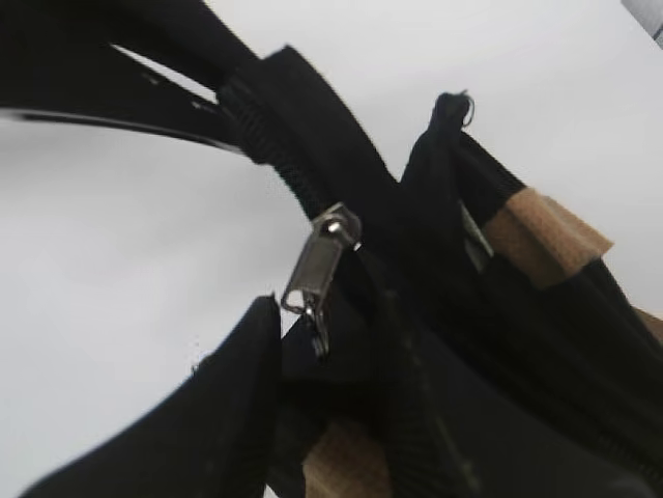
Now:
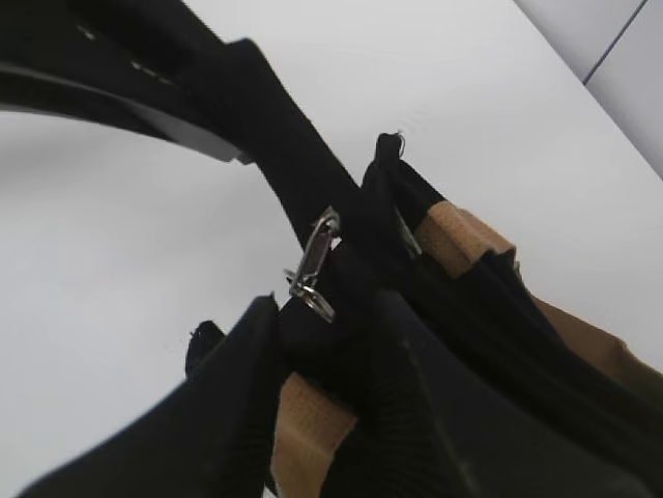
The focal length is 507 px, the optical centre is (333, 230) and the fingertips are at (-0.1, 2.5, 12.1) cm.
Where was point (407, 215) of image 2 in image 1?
[473, 205]
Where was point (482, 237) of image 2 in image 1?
[582, 239]
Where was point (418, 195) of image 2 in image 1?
[491, 181]
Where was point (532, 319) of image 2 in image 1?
[644, 341]
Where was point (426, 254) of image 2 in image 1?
[499, 257]
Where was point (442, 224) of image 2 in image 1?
[527, 221]
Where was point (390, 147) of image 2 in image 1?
[451, 114]
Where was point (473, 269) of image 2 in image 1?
[572, 283]
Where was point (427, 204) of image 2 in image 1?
[504, 193]
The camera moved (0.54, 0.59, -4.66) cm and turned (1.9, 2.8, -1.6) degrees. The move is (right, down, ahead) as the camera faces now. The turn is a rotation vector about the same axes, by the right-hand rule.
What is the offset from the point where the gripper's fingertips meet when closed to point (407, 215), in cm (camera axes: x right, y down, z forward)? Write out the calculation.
Match in image 1: (473, 205)
Lens distortion: small
Corrected for the turn = (473, 205) rotated by (-1.9, -2.8, 1.6) degrees = (447, 226)
Parallax in x = 447 - 407 = 40 px
Pixels from centre = 447 - 333 = 114 px
Depth = (focal length * move right - pixels from centre * move ahead) / parallax = (507 * 0.54 - 114 * (-4.66)) / 40 = (273.78 - (-531.24)) / 40 = 805.02 / 40 = 20.1 cm
Right of the camera = (x - centre x) * depth / focal length = (407 - 333) * 20.1 / 507 = 2.9 cm
Down from the camera = (y - centre y) * depth / focal length = (215 - 230) * 20.1 / 507 = -0.6 cm
From the fingertips = (right, down, depth) - fingertips = (2.9, -0.6, 20.1) - (-0.1, 2.5, 12.1) = (3.0, -3.1, 8.0) cm
Is that point where the fingertips would close? no
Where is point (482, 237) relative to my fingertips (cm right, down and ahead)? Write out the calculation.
Match in image 1: (582, 239)
Lens distortion: small
Corrected for the turn = (582, 239) rotated by (-1.9, -2.8, 1.6) degrees = (552, 262)
Parallax in x = 552 - 482 = 70 px
Pixels from centre = 552 - 333 = 219 px
Depth = (focal length * move right - pixels from centre * move ahead) / parallax = (507 * 0.54 - 219 * (-4.66)) / 70 = (273.78 - (-1020.54)) / 70 = 1294.32 / 70 = 18.5 cm
Right of the camera = (x - centre x) * depth / focal length = (482 - 333) * 18.5 / 507 = 5.4 cm
Down from the camera = (y - centre y) * depth / focal length = (237 - 230) * 18.5 / 507 = 0.3 cm
From the fingertips = (right, down, depth) - fingertips = (5.4, 0.3, 18.5) - (-0.1, 2.5, 12.1) = (5.5, -2.2, 6.4) cm
Is that point where the fingertips would close? no
